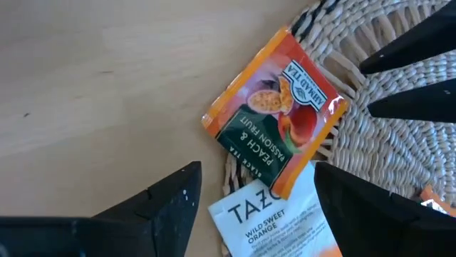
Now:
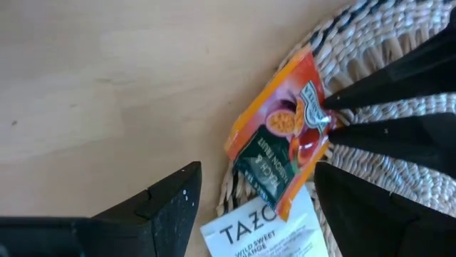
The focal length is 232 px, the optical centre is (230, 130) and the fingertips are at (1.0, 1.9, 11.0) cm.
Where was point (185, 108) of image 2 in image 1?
[182, 96]
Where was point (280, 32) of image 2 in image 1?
[270, 18]
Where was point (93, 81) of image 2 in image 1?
[95, 73]
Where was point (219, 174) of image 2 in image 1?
[222, 155]
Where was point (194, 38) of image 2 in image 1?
[187, 30]
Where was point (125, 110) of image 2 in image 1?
[127, 99]
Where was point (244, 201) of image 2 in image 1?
[249, 181]
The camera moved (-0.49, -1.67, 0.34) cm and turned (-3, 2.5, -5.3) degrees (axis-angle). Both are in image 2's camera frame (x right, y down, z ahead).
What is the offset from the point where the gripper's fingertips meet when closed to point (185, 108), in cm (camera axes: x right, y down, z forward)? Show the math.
Match in image 1: (182, 96)
Lens distortion: small
Without the rotation = (182, 96) rotated by (3, -2.5, 5.3) degrees = (175, 78)
Disparity in y = 78 − 108 = -30 px
Pixels from centre = 78 − 130 = -52 px
Depth = (focal length × move down − pixels from centre × move ahead) / disparity = (232 × (-1.67) − (-52) × 0.34) / (-30) = (-387.44 − (-17.68)) / (-30) = -369.76 / (-30) = 12.3 cm
Right of the camera = (x − centre x) × depth / focal length = (185 − 230) × 12.3 / 232 = -2.4 cm
Down from the camera = (y − centre y) × depth / focal length = (108 − 130) × 12.3 / 232 = -1.2 cm
Offset = (right, down, depth) − fingertips = (-2.4, -1.2, 12.3) − (1.0, 1.9, 11.0) = (-3.4, -3.1, 1.3) cm
If I closed now, would that point be between the fingertips? no
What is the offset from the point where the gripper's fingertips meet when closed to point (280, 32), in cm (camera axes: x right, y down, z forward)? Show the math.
Match in image 1: (270, 18)
Lens distortion: small
Without the rotation = (270, 18) rotated by (3, -2.5, 5.3) degrees = (271, 7)
Disparity in y = 7 − 32 = -25 px
Pixels from centre = 7 − 130 = -123 px
Depth = (focal length × move down − pixels from centre × move ahead) / disparity = (232 × (-1.67) − (-123) × 0.34) / (-25) = (-387.44 − (-41.82)) / (-25) = -345.62 / (-25) = 13.8 cm
Right of the camera = (x − centre x) × depth / focal length = (280 − 230) × 13.8 / 232 = 3.0 cm
Down from the camera = (y − centre y) × depth / focal length = (32 − 130) × 13.8 / 232 = -5.8 cm
Offset = (right, down, depth) − fingertips = (3.0, -5.8, 13.8) − (1.0, 1.9, 11.0) = (2.0, -7.7, 2.8) cm
If I closed now, would that point be between the fingertips? no
